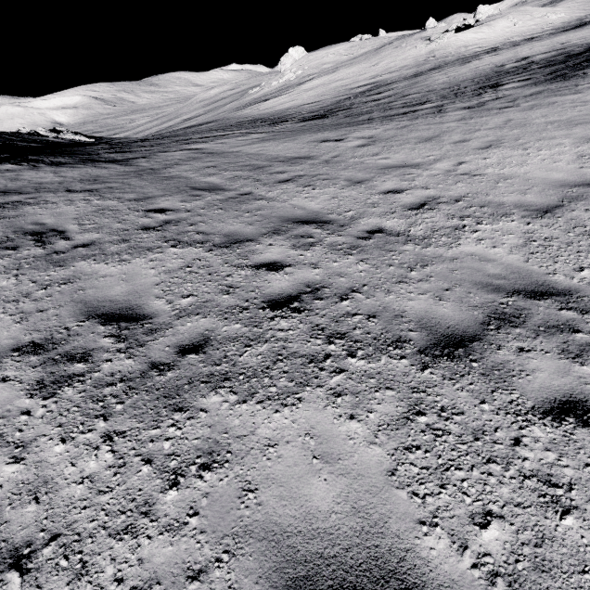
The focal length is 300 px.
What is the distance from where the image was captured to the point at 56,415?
9.87ft

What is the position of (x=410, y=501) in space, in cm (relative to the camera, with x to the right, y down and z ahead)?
(88, 157, 226)

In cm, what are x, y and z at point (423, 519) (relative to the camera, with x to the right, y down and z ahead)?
(94, 164, 217)

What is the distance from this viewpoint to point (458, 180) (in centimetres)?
723

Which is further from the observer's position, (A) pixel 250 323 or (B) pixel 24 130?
(B) pixel 24 130

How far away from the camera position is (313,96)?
31.7 meters

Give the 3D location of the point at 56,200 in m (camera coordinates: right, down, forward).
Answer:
(-6.46, -2.55, 8.05)

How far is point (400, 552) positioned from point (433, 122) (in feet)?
44.8

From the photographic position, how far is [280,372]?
326 cm

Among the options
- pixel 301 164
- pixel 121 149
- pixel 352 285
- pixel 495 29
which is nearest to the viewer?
pixel 352 285

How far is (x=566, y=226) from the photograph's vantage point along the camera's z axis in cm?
512

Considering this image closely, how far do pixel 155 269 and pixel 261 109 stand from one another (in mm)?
35398

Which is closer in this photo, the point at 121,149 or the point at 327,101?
the point at 121,149

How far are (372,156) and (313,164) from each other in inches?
77.5

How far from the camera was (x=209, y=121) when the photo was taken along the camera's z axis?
38969mm

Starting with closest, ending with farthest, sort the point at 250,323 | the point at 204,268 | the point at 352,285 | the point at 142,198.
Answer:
the point at 250,323 < the point at 352,285 < the point at 204,268 < the point at 142,198

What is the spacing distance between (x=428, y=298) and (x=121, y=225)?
654 centimetres

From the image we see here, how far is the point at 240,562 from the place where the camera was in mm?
2051

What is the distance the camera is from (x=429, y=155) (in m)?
8.88

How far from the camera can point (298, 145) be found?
12677 mm

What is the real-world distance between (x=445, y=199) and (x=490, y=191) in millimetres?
998

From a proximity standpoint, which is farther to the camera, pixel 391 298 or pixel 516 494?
pixel 391 298

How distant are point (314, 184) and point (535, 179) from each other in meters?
5.18
